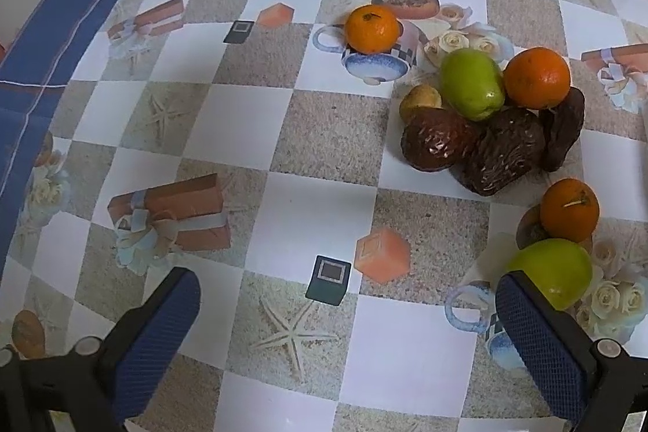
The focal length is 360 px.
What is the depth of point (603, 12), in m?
0.238
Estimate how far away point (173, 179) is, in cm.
22.4
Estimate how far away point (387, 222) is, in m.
0.199
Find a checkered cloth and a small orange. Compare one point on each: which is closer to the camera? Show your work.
Checkered cloth: pixel (388, 406), depth ≈ 15.8 cm
Small orange: pixel (372, 29), depth ≈ 22.4 cm
Depths: 15.8 < 22.4
Closer to the camera: checkered cloth
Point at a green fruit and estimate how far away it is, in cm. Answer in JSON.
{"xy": [472, 78], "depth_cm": 19.2}
